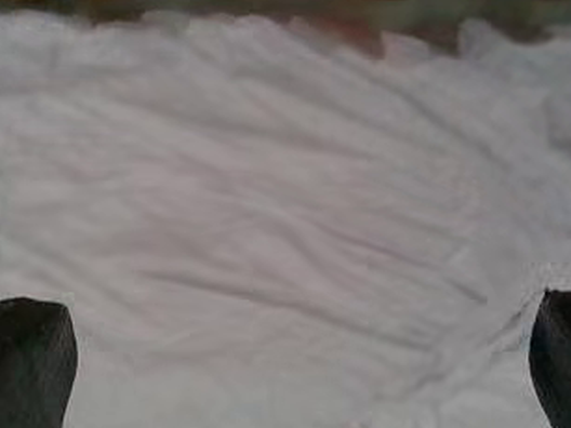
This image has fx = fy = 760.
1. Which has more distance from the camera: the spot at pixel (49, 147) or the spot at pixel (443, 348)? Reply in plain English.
I'd go with the spot at pixel (49, 147).
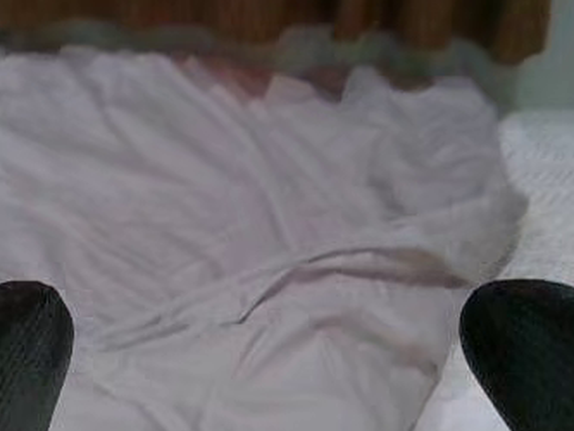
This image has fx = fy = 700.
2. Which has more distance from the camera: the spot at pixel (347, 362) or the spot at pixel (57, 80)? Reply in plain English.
I'd go with the spot at pixel (57, 80).
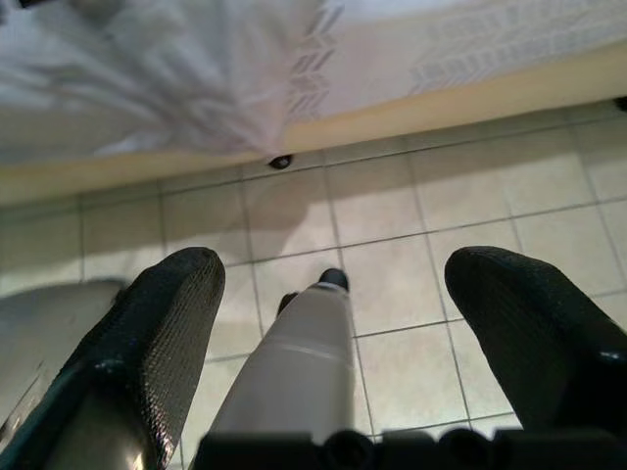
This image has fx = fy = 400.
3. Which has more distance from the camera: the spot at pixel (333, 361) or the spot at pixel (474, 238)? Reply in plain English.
I'd go with the spot at pixel (474, 238).
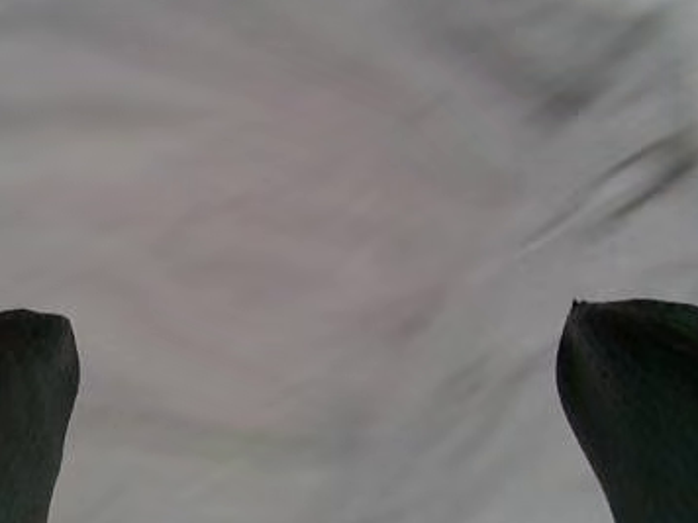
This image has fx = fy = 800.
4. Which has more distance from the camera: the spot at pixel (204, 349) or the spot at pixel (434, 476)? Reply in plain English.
I'd go with the spot at pixel (204, 349).
